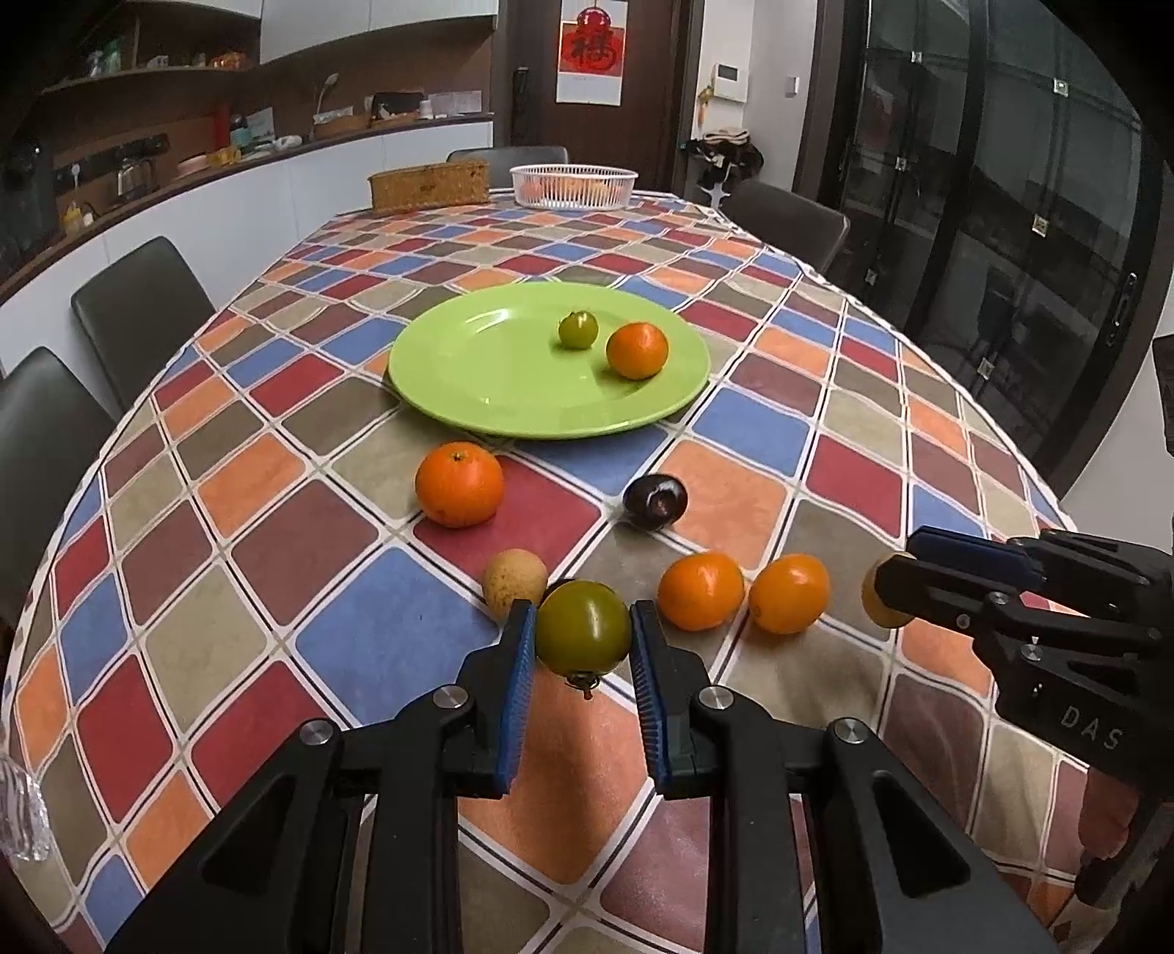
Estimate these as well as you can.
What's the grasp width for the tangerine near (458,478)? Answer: 4.0 centimeters.
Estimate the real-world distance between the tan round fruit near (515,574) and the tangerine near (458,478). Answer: 5.1 centimeters.
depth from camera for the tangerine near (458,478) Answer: 18.7 centimeters.
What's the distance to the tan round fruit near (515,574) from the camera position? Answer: 16.4 centimeters.
